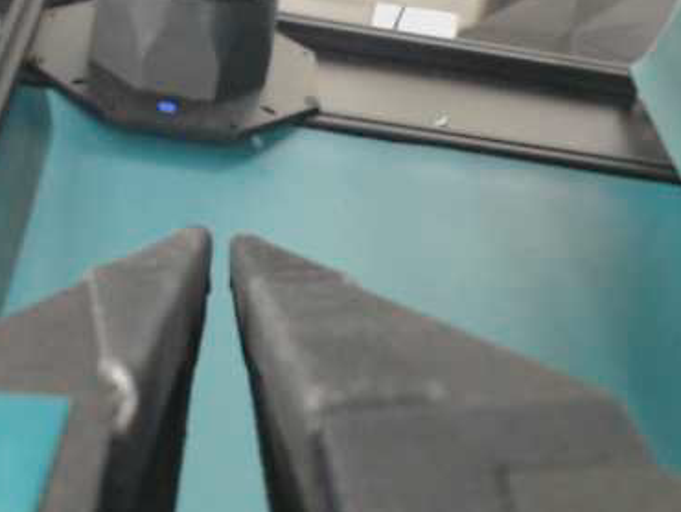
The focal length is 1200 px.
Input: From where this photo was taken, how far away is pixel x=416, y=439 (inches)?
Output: 3.5 inches
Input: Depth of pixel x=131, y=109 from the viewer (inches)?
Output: 30.6 inches
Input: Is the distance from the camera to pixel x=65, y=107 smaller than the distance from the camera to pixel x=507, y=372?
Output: No
